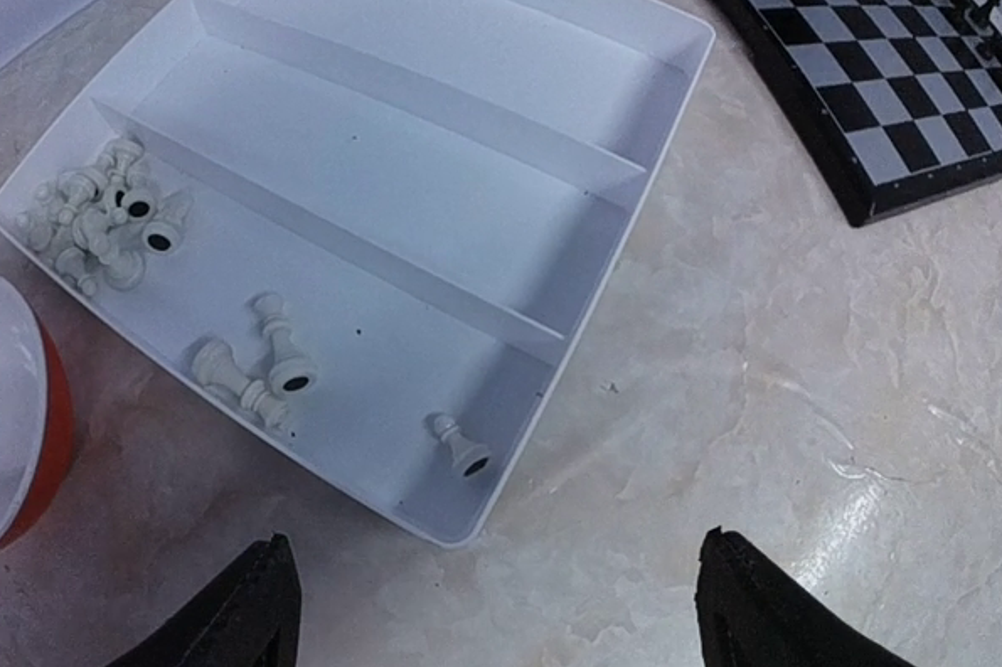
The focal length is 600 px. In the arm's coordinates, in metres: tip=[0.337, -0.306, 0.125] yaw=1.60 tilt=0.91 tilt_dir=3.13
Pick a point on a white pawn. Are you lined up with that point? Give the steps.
White pawn: pixel (293, 373)
Going straight down, the gripper lands at: (481, 557)
Error right in the image ≈ -0.069 m
Error up in the image ≈ 0.066 m
Image right, in the arm's axes = (cos(yaw), sin(yaw)) = (cos(1.60), sin(1.60)) = (-0.029, 1.000)
Image up, in the arm's axes = (-sin(yaw), cos(yaw)) = (-1.000, -0.029)
Move = error right × image right + error up × image up = -0.069 × (-0.029, 1.000) + 0.066 × (-1.000, -0.029) = (-0.064, -0.071) m
New position = tip + move = (0.337, -0.306) + (-0.064, -0.071) = (0.273, -0.377) m
Distance to move = √((-0.064)² + (-0.071)²) = 0.096 m
Lined up (within 0.02 m)? 0.096 ≥ 0.02, so no
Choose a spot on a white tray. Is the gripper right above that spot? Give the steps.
White tray: pixel (413, 117)
Going straight down, the gripper lands at: (481, 557)
Error right in the image ≈ -0.029 m
Error up in the image ≈ 0.195 m
Image right, in the arm's axes = (cos(yaw), sin(yaw)) = (cos(1.60), sin(1.60)) = (-0.029, 1.000)
Image up, in the arm's axes = (-sin(yaw), cos(yaw)) = (-1.000, -0.029)
Move = error right × image right + error up × image up = -0.029 × (-0.029, 1.000) + 0.195 × (-1.000, -0.029) = (-0.194, -0.035) m
New position = tip + move = (0.337, -0.306) + (-0.194, -0.035) = (0.143, -0.341) m
Distance to move = √((-0.194)² + (-0.035)²) = 0.197 m
Lined up (within 0.02 m)? 0.197 ≥ 0.02, so no
